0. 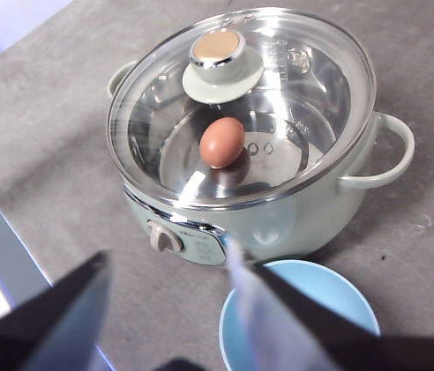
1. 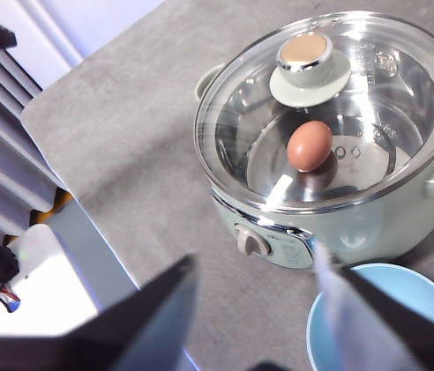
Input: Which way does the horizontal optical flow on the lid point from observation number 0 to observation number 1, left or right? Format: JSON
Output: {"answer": "right"}
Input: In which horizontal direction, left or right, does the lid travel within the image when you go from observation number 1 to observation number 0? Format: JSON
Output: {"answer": "left"}
